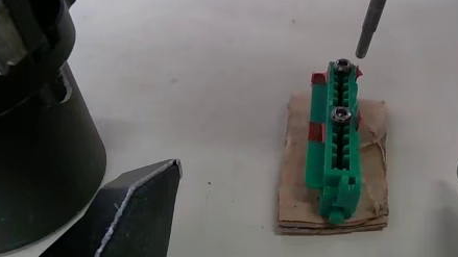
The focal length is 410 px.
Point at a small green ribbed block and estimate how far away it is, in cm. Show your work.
Position in the image: (334, 158)
Endpoints: (308, 142), (358, 142)
Apparent span = 358 - 308 = 50 px
True span ≈ 1.3 cm
Depth = focal length × true span / apparent span = 410 × 1.3 / 50 = 10.7 cm
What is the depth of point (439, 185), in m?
0.111
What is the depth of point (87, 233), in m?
0.067
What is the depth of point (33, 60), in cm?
7.4
